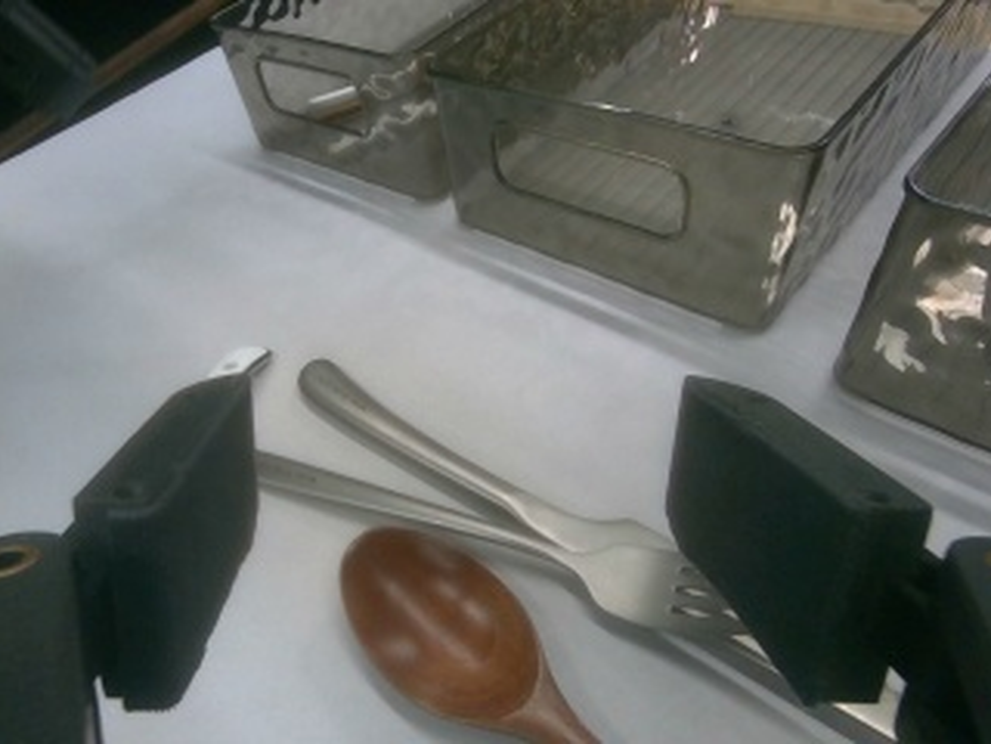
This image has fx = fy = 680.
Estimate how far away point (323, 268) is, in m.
0.33
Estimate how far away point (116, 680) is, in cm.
7.1
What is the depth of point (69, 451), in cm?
27.7
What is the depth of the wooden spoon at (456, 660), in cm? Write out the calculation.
Real size ≈ 3.7 cm
Edge pixels: (416, 702), (516, 601)
Size in the image = √((516 − 416)² + (702 − 601)²) = 142 px
Distance = focal length × real size ÷ size in the image = 680 × 3.7 ÷ 142 = 17.7 cm
